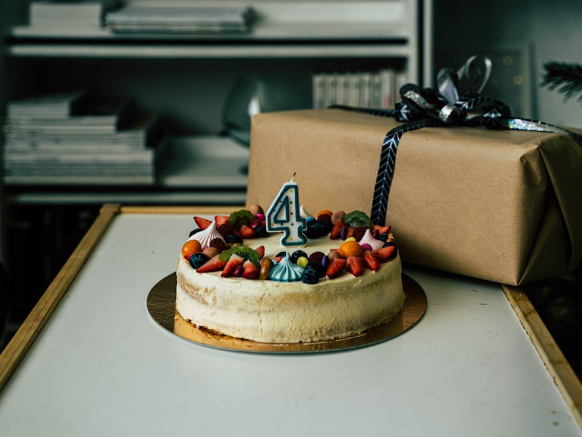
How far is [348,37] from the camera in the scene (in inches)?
70.9

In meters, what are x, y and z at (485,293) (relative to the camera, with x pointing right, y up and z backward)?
(0.25, -0.10, -0.88)

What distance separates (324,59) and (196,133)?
49 cm

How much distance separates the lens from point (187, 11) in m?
1.89

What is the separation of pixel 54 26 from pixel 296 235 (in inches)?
50.3

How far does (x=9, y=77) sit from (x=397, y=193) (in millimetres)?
1366

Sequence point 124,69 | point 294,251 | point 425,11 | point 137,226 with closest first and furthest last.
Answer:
point 294,251 < point 137,226 < point 425,11 < point 124,69

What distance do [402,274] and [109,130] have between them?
1.14m

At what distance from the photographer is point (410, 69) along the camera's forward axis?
1805 millimetres

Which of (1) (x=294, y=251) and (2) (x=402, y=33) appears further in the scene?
(2) (x=402, y=33)

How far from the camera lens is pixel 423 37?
73.8 inches

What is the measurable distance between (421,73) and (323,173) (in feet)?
3.14

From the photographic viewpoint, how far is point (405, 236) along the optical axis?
3.05 ft

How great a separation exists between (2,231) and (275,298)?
139 cm

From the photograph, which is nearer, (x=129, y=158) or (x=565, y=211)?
(x=565, y=211)

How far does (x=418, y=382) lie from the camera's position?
2.13 feet

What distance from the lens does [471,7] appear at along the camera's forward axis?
2.11 metres

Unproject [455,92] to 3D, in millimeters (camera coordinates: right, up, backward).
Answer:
(251, 191, -1025)

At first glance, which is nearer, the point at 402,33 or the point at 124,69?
the point at 402,33

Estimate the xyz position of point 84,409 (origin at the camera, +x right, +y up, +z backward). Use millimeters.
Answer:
(-184, -170, -605)

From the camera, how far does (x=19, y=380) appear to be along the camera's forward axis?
25.7 inches

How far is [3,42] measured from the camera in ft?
5.91

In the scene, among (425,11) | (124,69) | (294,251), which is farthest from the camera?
(124,69)
